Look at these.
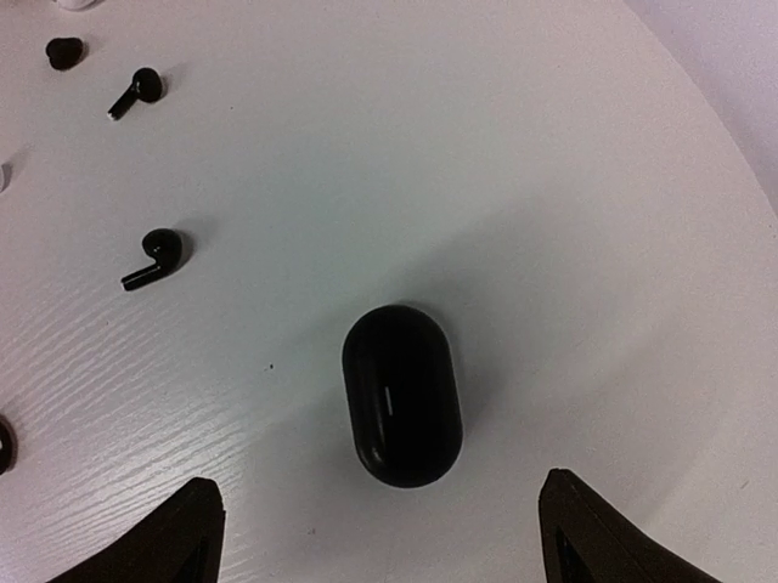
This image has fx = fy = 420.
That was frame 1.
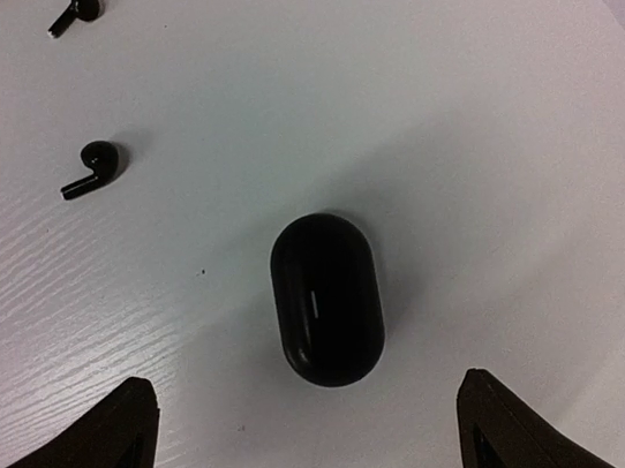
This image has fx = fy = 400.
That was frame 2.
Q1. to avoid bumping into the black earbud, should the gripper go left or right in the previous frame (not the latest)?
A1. right

